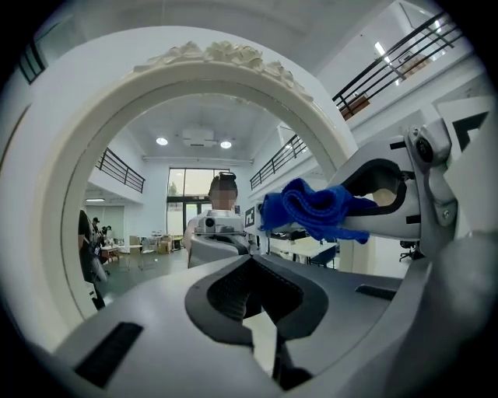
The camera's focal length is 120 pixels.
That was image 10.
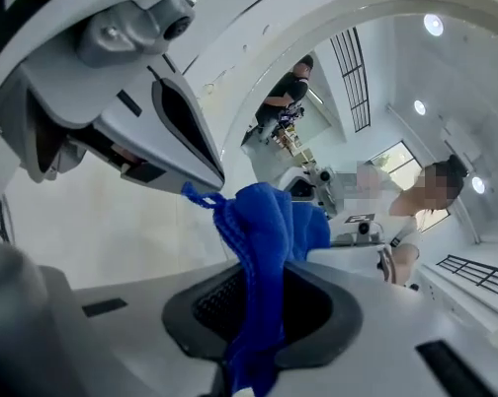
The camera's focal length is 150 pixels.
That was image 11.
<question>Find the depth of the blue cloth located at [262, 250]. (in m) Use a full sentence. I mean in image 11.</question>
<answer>Measured from the camera, the blue cloth located at [262, 250] is 0.09 m away.</answer>
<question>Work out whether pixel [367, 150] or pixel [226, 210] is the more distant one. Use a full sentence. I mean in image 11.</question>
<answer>For pixel [367, 150] versus pixel [226, 210], the deeper object is pixel [367, 150].</answer>
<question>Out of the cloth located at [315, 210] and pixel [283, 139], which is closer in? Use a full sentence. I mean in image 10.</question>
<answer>In the depth comparison of the cloth located at [315, 210] and pixel [283, 139], the closer one is the cloth located at [315, 210].</answer>
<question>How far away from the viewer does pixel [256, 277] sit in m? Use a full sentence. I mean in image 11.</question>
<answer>The z-distance from the camera to pixel [256, 277] is 0.08 m.</answer>
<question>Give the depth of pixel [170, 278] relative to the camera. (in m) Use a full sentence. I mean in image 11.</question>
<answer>By my estimate, pixel [170, 278] is 0.07 m from the camera.</answer>
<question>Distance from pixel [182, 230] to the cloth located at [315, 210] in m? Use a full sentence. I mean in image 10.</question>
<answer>The estimated distance from pixel [182, 230] to the cloth located at [315, 210] is 6.98 m.</answer>
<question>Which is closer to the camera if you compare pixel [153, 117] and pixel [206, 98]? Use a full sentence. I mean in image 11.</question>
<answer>Looking at pixel [153, 117] and pixel [206, 98], the camera sits closer to pixel [153, 117].</answer>
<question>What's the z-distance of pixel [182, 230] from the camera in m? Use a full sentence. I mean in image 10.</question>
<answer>Pixel [182, 230] lies at roughly 5.72 m from the camera.</answer>
